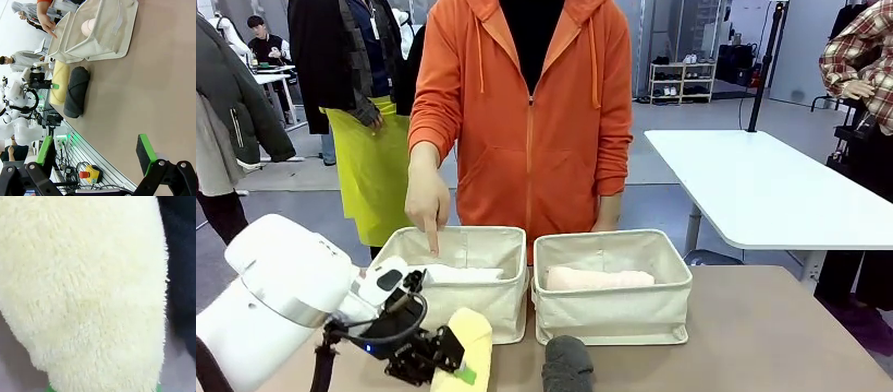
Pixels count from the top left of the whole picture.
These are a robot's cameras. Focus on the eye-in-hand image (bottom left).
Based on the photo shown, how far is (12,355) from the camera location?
185 millimetres

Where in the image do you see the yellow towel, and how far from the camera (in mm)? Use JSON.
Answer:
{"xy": [68, 278], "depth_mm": 96}

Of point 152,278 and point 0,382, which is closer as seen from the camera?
point 152,278

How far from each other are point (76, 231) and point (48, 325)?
0.04 metres

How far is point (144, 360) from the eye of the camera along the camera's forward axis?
107 mm

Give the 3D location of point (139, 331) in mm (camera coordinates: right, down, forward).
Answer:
(15, 14, 104)

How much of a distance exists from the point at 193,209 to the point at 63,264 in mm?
159

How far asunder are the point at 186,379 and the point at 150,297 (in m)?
0.26

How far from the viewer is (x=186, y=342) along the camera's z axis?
0.27 meters

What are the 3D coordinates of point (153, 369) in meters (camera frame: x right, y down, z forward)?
(0.022, 0.030, 0.110)

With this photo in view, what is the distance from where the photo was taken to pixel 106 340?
102 millimetres

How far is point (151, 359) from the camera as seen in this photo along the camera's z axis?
108 mm

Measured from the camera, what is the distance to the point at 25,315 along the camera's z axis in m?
0.10

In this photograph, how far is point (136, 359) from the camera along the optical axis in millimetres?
105

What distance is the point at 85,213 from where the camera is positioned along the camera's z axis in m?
0.09

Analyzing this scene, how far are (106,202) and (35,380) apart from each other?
0.488 feet

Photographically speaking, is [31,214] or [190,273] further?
[190,273]

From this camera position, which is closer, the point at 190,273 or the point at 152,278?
the point at 152,278
